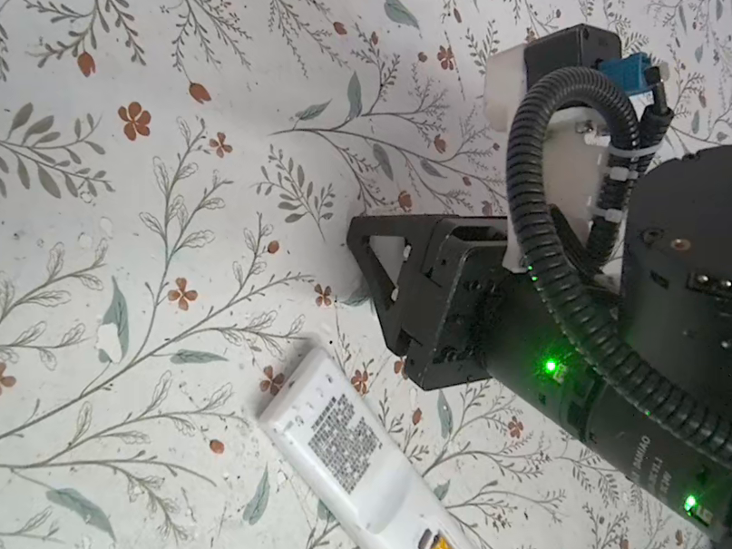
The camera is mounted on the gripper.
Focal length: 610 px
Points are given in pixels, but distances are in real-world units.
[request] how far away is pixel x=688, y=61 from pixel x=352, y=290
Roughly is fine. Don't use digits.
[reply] fifty-two centimetres
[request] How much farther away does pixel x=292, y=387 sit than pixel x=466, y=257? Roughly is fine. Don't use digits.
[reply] four centimetres
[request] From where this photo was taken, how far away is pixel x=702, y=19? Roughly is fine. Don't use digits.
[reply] seventy-three centimetres
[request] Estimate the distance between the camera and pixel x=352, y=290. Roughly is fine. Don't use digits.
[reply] thirty-five centimetres
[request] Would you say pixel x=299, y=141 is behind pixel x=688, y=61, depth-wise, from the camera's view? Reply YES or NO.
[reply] NO
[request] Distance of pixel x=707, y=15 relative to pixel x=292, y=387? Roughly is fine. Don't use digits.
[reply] sixty-eight centimetres
